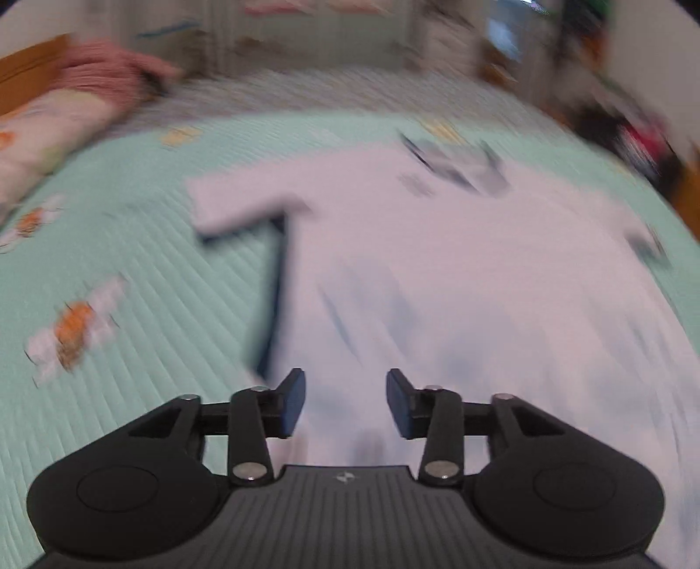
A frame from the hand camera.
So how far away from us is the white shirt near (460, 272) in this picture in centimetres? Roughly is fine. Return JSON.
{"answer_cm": 30}
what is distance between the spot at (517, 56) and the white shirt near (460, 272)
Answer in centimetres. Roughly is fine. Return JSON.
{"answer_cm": 306}
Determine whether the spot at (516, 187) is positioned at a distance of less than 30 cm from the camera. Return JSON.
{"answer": false}
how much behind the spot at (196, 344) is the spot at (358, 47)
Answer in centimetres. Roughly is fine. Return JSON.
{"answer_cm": 147}
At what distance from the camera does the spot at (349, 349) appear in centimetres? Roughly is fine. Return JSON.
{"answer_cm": 24}
